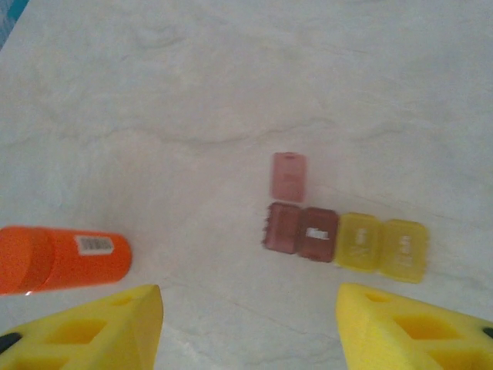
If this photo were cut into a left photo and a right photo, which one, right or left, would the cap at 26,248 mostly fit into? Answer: Left
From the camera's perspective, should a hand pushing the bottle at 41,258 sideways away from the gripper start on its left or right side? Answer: Right
